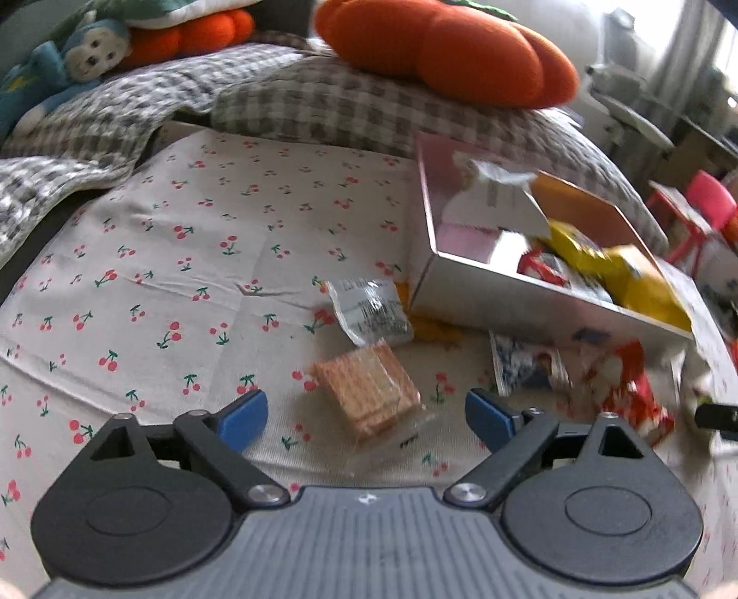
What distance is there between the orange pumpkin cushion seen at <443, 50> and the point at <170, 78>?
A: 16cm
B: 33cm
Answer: B
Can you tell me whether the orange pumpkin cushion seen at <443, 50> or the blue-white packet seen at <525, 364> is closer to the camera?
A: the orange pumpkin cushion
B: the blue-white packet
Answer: B
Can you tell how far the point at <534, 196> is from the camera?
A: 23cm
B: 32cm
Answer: B
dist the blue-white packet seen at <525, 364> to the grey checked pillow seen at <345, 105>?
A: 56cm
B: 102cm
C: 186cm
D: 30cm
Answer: D
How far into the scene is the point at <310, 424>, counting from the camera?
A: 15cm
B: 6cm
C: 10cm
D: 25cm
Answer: A
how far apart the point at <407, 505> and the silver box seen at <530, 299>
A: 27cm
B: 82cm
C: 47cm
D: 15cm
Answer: D
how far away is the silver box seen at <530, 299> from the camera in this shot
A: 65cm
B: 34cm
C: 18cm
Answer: C
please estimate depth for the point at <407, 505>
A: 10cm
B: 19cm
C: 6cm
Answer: C
